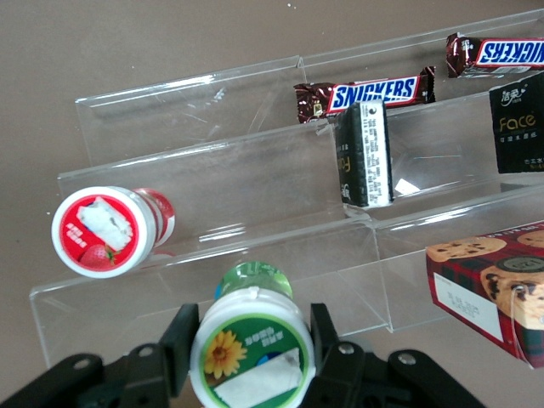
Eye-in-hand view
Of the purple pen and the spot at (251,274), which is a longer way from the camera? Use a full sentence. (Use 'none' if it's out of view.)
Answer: none
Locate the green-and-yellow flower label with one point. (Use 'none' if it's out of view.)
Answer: (252,349)
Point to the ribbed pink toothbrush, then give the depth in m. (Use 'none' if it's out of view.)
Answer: none
